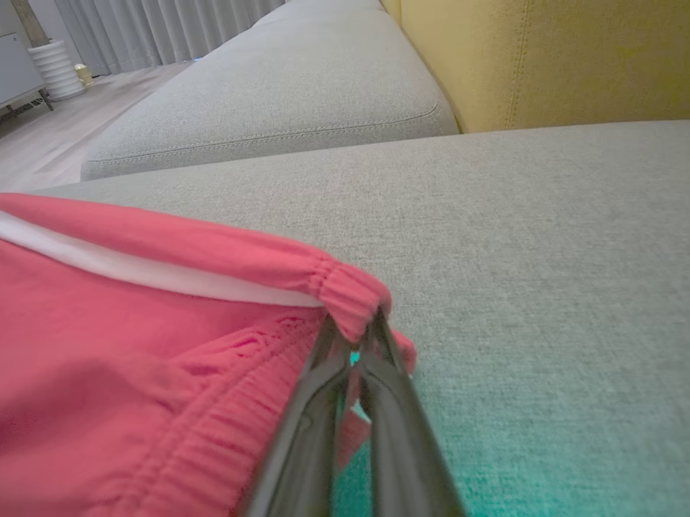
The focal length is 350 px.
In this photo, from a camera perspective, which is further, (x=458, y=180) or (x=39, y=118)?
(x=39, y=118)

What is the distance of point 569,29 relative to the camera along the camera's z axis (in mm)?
344

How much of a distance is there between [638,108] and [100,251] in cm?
50.5

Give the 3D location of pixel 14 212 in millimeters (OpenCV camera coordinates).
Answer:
(-183, -26, 195)

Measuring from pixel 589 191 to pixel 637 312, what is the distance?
91 mm

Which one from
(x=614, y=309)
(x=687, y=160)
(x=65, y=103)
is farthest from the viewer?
(x=65, y=103)

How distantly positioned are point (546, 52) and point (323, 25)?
756 mm

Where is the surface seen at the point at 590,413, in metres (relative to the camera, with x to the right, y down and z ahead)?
(0.073, 0.046, 0.099)

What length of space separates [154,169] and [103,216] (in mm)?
368

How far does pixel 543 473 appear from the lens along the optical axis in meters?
0.089

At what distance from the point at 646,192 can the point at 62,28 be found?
14.328 feet

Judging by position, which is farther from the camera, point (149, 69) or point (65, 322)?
point (149, 69)

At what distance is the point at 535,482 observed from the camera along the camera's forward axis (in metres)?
0.087

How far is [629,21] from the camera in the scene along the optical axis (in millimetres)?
331

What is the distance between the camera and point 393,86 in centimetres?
50.8

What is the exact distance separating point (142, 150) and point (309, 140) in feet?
0.754

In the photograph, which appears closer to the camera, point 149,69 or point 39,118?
point 39,118

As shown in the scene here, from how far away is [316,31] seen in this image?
0.873 m

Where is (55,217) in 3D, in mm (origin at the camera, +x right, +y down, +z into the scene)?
(-147, -21, 180)

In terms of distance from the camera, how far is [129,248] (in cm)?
15.4

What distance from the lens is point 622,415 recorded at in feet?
0.319

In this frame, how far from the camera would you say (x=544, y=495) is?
85mm

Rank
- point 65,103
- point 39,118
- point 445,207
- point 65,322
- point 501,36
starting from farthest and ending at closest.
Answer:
point 65,103 → point 39,118 → point 501,36 → point 445,207 → point 65,322
